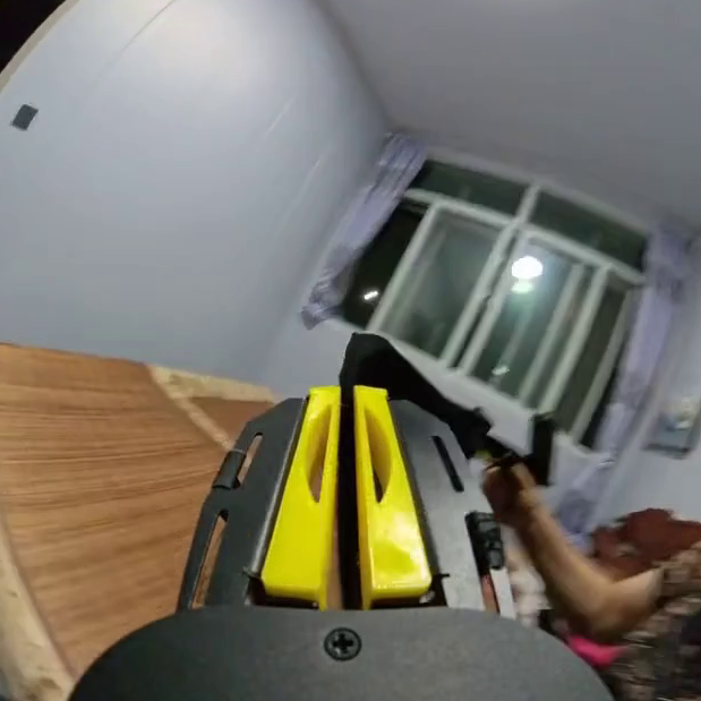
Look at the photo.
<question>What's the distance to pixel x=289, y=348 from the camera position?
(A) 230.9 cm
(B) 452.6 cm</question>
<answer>(B)</answer>
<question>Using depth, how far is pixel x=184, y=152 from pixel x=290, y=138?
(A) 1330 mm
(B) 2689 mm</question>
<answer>(A)</answer>
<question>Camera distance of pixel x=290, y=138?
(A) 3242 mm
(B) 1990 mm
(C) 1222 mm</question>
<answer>(A)</answer>
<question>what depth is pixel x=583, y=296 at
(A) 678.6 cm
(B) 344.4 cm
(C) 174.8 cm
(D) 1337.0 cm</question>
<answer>(B)</answer>
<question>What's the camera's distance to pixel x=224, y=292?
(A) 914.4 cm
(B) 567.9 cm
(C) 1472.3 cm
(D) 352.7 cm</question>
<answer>(D)</answer>
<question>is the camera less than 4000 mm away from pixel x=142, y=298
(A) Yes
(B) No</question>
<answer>(A)</answer>
